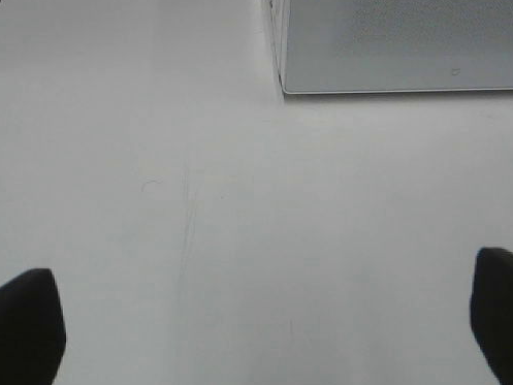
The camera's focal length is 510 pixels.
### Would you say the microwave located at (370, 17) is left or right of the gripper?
Looks like right.

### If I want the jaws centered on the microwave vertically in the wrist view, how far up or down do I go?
The microwave is 3.7 centimeters up.

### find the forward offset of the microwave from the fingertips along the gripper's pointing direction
Roughly 38.0 centimeters.

